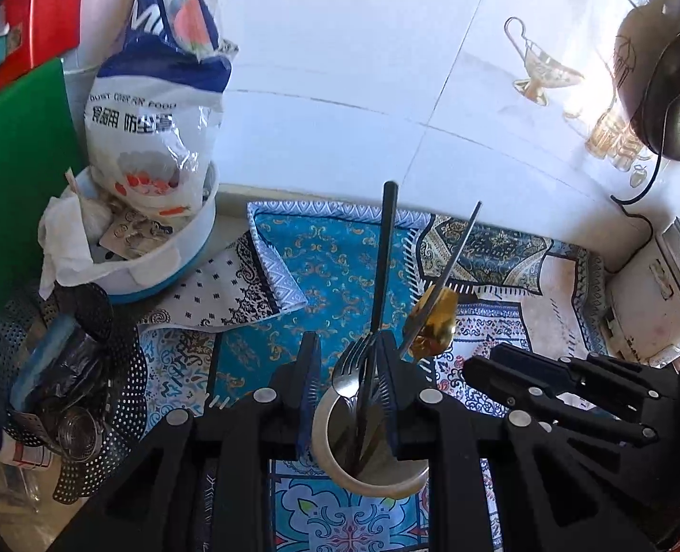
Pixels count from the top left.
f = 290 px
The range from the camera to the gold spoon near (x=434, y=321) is 17.9 centimeters.
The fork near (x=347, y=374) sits 17.6 centimeters from the camera.
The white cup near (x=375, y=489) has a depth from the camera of 14.7 centimeters.
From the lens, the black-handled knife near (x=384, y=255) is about 15.5 centimeters away.
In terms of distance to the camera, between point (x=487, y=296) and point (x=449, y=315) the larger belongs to point (x=487, y=296).
